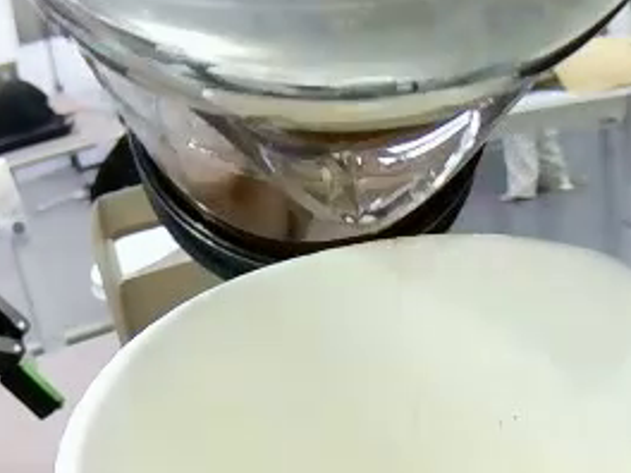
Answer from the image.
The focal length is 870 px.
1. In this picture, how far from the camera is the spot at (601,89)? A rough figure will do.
Somewhere near 6ft.
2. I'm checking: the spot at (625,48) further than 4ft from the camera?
Yes
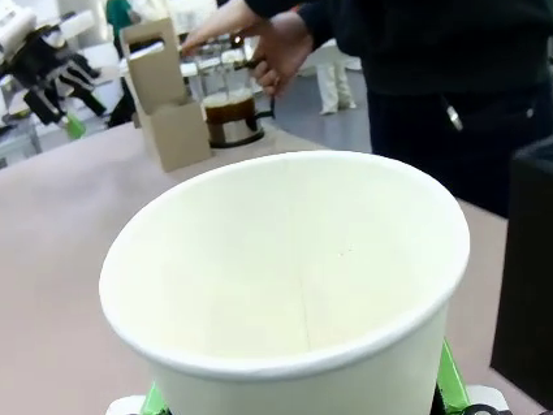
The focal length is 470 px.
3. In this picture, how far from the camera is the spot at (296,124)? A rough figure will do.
Somewhere near 14ft.
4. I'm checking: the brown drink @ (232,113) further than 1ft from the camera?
Yes
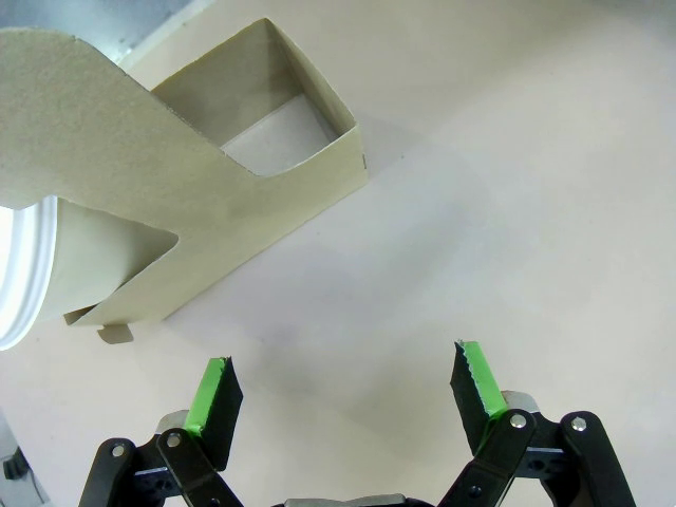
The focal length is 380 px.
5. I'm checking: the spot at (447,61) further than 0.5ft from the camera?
Yes
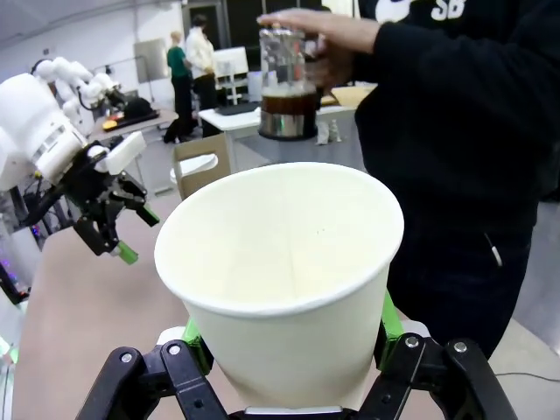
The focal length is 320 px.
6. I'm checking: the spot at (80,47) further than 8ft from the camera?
Yes
